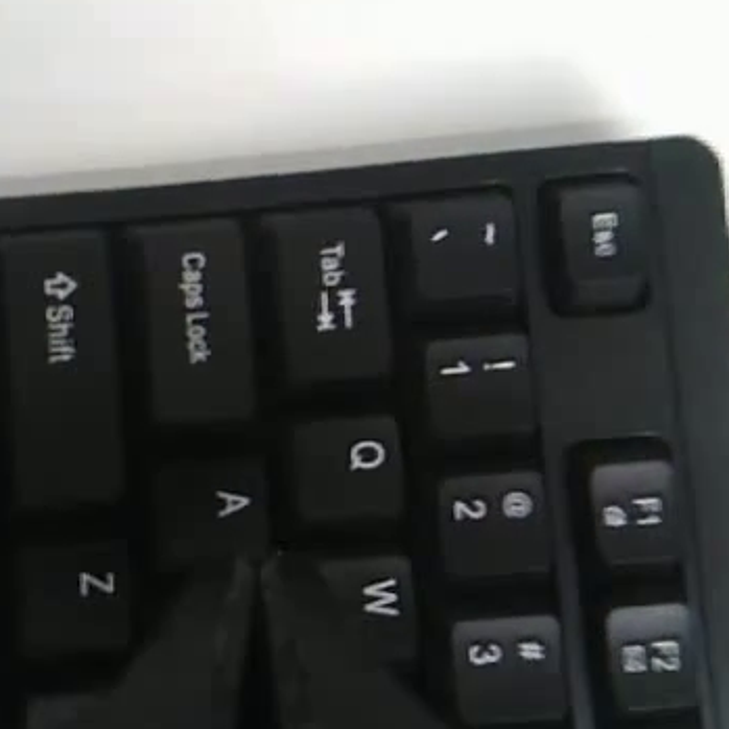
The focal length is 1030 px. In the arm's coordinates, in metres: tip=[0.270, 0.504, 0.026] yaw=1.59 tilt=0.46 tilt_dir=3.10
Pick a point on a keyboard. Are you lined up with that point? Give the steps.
Keyboard: at (450, 381)
Where the gripper would land: (241, 643)
Error right in the picture ~ 0.027 m
Error up in the picture ~ 0.038 m
Picture right, in the arm's axes = (cos(yaw), sin(yaw)) = (cos(1.59), sin(1.59)) = (-0.019, 1.000)
Picture up, in the arm's axes = (-sin(yaw), cos(yaw)) = (-1.000, -0.019)
Move = error right * picture right + error up * picture up = 0.027 * (-0.019, 1.000) + 0.038 * (-1.000, -0.019) = (-0.039, 0.026) m
New position = tip + move = (0.270, 0.504) + (-0.039, 0.026) = (0.231, 0.530) m
Distance to move = sqrt((-0.039)**2 + 0.026**2) = 0.047 m
Lined up (within 0.02 m)? 0.047 >= 0.02, so no
